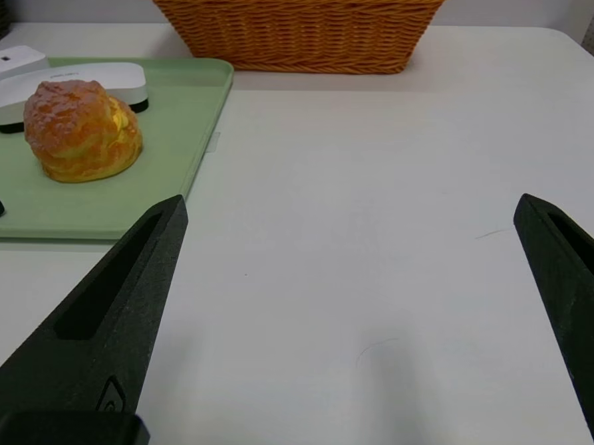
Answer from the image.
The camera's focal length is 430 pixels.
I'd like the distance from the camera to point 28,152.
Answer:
342 mm
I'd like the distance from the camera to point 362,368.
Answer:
199 mm
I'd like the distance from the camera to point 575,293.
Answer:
88 mm
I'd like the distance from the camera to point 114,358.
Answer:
77 mm
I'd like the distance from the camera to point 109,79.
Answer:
372 mm
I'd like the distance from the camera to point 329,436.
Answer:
177 mm
